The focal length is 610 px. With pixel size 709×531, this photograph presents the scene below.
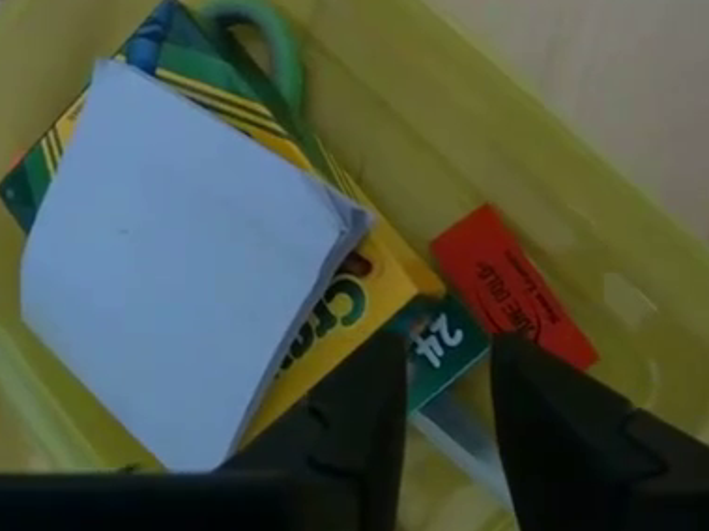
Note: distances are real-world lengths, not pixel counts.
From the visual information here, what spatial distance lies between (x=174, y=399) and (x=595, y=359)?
0.347ft

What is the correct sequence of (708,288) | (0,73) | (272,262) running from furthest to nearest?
(0,73) → (708,288) → (272,262)

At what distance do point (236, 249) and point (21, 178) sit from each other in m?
0.076

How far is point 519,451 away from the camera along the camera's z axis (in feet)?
0.286

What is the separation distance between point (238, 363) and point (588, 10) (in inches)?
5.62

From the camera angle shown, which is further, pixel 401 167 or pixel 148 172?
pixel 401 167

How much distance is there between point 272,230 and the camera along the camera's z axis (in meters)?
0.141

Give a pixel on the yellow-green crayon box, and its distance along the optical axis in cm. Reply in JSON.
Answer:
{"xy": [386, 290], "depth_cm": 13.7}

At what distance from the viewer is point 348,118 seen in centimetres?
18.5

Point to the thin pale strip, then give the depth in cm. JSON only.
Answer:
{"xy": [470, 453], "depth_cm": 16.7}

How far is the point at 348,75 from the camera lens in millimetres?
187

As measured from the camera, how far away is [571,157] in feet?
0.571

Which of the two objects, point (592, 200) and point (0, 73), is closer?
point (592, 200)

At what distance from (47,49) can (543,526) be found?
0.226 meters

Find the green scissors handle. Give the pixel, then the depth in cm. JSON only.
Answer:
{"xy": [274, 42], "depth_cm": 17.3}

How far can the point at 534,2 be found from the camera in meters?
0.180

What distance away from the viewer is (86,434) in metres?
0.197

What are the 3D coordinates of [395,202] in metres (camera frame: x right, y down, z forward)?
(0.012, -0.019, 0.178)

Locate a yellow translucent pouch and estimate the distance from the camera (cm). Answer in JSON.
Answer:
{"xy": [676, 290], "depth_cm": 16.4}

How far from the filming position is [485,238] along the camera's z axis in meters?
0.158

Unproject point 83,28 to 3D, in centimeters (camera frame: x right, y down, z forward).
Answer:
(-9.5, -8.4, 21.8)

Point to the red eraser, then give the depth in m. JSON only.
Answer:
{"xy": [511, 290], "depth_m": 0.155}
